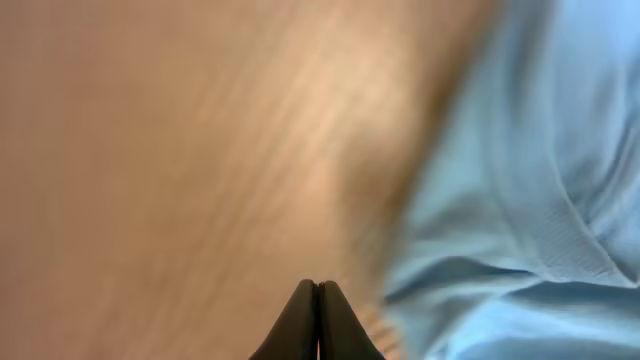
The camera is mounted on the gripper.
Input: distance from camera to the blue T-shirt at (530, 190)?
Output: 120 millimetres.
Input: Compute the depth difference, the spot at pixel (62, 295) minus the spot at pixel (299, 263).
Output: 58 millimetres behind.
Input: Depth of the spot at pixel (82, 244) from the viewer?
Output: I'd say 195 millimetres.
